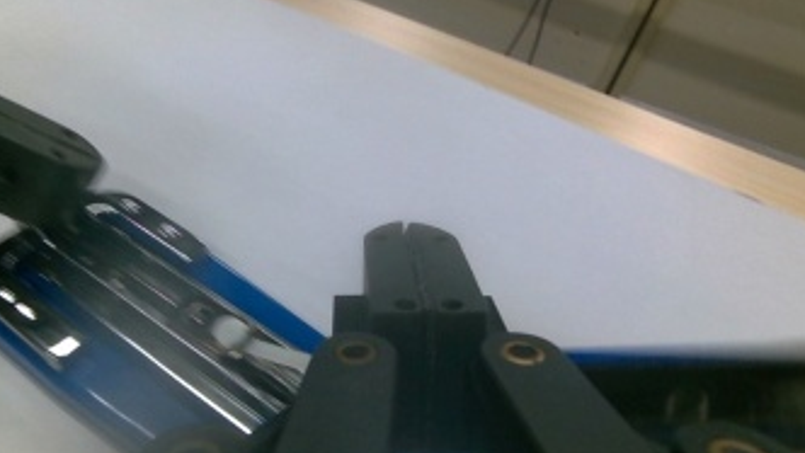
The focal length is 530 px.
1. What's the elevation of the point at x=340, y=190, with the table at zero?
0.0 centimetres
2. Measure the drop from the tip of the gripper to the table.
5.5 centimetres
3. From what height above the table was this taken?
13.6 centimetres
